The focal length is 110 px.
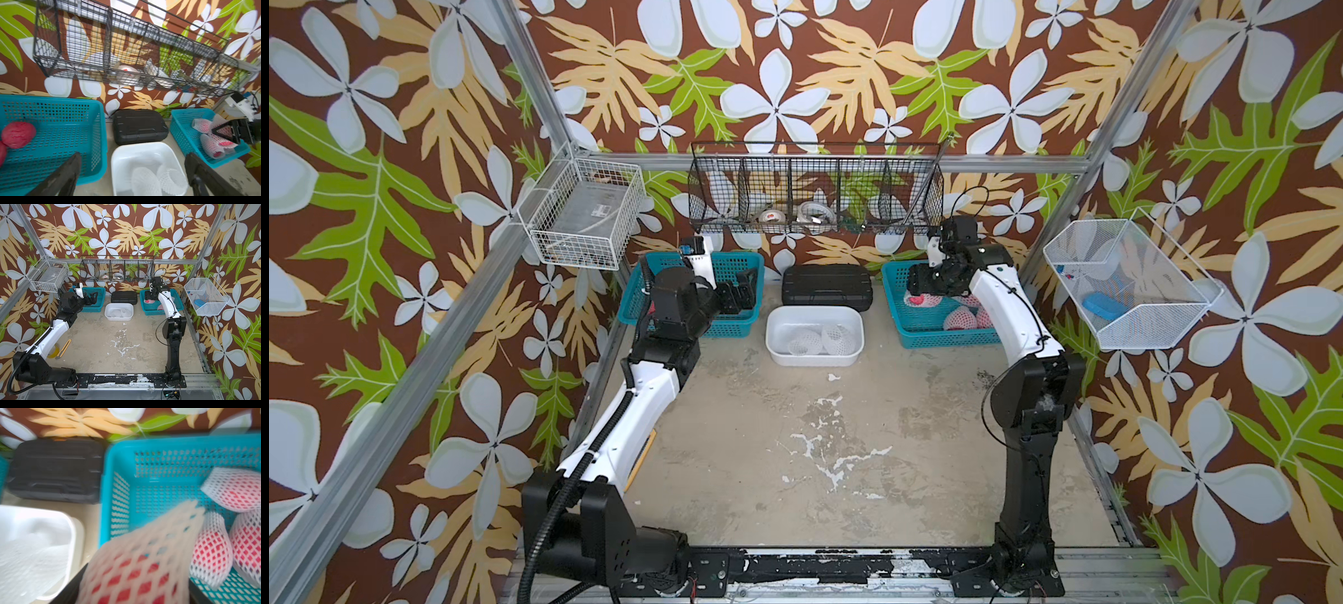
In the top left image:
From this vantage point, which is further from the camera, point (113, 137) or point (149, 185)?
point (113, 137)

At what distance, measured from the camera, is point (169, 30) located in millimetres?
322

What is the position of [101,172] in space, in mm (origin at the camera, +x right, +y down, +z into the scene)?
(-70, 172, 276)

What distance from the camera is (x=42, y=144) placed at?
377 millimetres

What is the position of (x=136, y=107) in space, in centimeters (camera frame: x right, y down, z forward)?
(3.2, 4.3, 56.1)

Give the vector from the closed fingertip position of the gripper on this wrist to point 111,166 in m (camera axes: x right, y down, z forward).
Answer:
(-0.058, 0.140, 0.231)

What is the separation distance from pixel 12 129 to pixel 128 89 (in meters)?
0.376

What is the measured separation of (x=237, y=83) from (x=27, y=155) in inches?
40.49

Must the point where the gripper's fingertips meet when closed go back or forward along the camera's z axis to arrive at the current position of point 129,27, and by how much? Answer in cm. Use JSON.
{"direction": "forward", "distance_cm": 19.9}

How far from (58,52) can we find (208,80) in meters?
0.629

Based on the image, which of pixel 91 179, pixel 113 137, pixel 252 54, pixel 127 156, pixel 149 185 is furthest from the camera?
pixel 252 54

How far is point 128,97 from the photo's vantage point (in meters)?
0.504

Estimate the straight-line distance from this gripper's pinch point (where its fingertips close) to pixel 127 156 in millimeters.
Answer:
356

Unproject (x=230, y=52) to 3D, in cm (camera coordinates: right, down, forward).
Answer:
(45.3, -19.2, 47.8)

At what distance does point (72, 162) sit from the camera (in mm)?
83

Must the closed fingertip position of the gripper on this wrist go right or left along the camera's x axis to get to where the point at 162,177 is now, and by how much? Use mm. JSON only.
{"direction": "right", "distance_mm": 92}

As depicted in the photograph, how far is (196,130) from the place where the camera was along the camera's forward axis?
2.123ft

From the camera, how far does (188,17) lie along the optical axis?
34.1 centimetres

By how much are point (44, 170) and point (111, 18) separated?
435 millimetres

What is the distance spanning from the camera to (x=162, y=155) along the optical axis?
1.468ft

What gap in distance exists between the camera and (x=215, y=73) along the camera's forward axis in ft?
1.791

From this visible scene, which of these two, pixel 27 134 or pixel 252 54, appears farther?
pixel 252 54

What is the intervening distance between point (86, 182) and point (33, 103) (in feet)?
0.996

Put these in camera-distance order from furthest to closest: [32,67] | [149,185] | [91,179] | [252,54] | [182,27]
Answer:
[252,54] → [182,27] → [32,67] → [149,185] → [91,179]

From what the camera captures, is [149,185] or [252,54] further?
[252,54]

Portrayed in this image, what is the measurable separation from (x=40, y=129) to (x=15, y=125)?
0.288ft

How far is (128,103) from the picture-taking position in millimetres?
531
